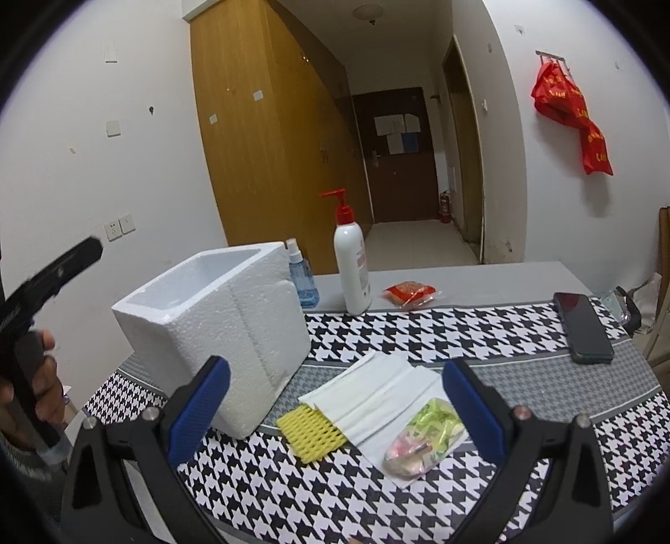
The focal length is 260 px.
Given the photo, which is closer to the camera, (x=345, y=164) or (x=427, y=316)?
(x=427, y=316)

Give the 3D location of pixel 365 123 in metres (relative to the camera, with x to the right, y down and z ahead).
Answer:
(0.441, -2.367, 3.209)

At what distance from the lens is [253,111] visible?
3.934 feet

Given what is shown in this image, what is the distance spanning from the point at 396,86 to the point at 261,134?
2.84 meters

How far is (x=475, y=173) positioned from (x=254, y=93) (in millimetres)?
2184

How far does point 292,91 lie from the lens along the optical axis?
4.407ft

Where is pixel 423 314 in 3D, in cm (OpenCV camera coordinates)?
(13.7, 4.7, 38.2)

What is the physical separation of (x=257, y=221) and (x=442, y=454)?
1.60 meters

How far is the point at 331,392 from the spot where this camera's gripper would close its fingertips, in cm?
14.7

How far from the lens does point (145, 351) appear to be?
0.22 m

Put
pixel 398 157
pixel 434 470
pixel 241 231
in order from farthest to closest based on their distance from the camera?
pixel 398 157 > pixel 241 231 > pixel 434 470

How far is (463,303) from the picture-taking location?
1.269ft

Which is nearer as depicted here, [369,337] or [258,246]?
[258,246]

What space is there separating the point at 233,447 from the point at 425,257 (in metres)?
2.46

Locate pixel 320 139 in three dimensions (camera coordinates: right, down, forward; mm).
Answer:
(-124, -1162, 1820)

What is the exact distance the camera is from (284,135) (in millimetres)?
1291

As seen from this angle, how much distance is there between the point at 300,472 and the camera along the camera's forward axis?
193 millimetres

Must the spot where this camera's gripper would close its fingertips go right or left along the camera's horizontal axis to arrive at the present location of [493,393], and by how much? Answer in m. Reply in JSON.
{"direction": "right", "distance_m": 0.056}

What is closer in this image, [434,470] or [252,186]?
[434,470]

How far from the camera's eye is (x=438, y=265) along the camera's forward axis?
2223 millimetres

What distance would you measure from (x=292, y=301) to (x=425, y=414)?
0.20 m

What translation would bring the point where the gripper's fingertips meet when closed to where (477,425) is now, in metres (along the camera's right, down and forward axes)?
(0.049, 0.013, -0.059)

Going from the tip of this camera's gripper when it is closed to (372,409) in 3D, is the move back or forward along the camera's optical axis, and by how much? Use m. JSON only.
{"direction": "forward", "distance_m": 0.103}

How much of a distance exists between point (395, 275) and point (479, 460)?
401mm

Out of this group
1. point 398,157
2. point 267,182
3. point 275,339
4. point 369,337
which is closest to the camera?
point 275,339

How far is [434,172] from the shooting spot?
3.29 metres

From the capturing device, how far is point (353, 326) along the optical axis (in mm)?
396
